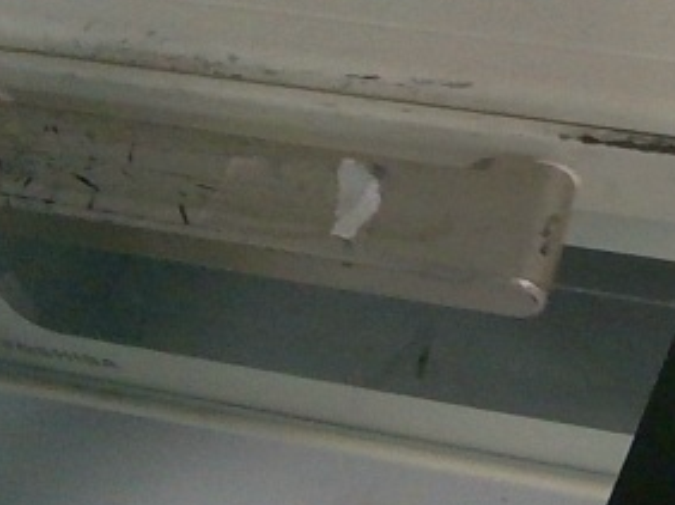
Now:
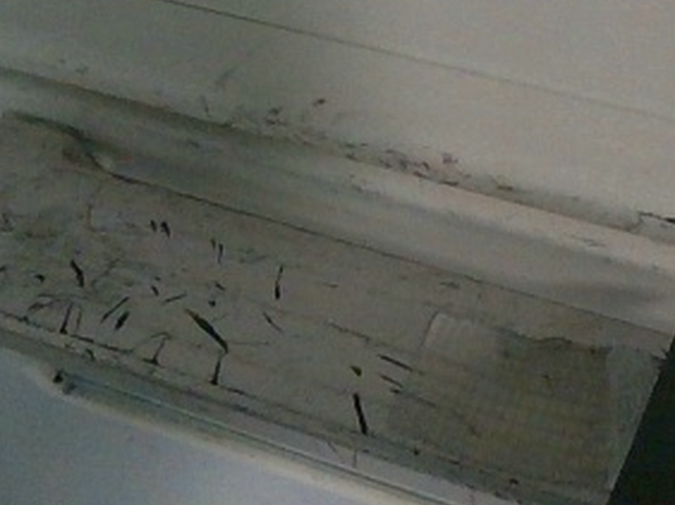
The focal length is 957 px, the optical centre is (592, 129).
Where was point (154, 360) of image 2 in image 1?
[50, 200]
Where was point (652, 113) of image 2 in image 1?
[362, 23]
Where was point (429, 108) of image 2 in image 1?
[222, 31]
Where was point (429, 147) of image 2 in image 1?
[221, 51]
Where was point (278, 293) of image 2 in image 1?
[131, 158]
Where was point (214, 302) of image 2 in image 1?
[89, 167]
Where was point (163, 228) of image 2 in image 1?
[53, 130]
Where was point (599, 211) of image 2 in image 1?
[326, 79]
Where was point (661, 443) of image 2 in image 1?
on the gripper
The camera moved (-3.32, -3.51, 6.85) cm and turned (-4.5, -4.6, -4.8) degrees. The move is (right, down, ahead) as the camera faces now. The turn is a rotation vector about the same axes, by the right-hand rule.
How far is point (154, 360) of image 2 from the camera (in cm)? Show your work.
Match in image 1: (50, 200)
Lens distortion: small
Corrected for the turn = (50, 200) rotated by (4.5, 4.6, 4.8) degrees = (147, 83)
Shift in y = 83 - 360 = -277 px
Pixels from centre = 83 - 129 = -46 px
Depth = (focal length * move down - pixels from centre * move ahead) / shift = (957 * (-3.51) - (-46) * 6.85) / (-277) = (-3359.07 - (-315.1)) / (-277) = -3043.97 / (-277) = 11.0 cm
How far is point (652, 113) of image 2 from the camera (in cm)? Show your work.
Match in image 1: (362, 23)
Lens distortion: small
Corrected for the turn = (362, 23) rotated by (4.5, 4.6, 4.8) degrees = (452, -67)
Shift in x = 452 - 652 = -200 px
Pixels from centre = 452 - 592 = -140 px
Depth = (focal length * move right - pixels from centre * move ahead) / shift = (957 * (-3.32) - (-140) * 6.85) / (-200) = (-3177.24 - (-959)) / (-200) = -2218.24 / (-200) = 11.1 cm
